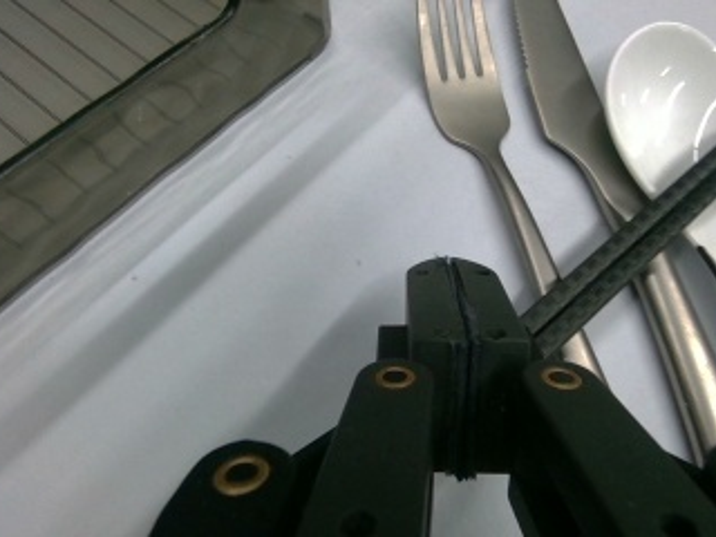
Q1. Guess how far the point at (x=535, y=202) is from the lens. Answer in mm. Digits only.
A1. 136

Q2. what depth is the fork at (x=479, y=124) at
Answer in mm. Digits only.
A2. 144

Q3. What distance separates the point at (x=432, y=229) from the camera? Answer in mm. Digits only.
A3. 133

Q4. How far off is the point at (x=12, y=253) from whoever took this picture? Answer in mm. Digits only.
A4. 118

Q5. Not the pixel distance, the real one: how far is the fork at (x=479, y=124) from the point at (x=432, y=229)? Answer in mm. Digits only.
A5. 38

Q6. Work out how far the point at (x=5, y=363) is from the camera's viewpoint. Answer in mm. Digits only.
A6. 122

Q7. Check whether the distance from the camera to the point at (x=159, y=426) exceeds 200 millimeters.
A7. nope

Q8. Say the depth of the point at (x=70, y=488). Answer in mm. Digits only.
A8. 111

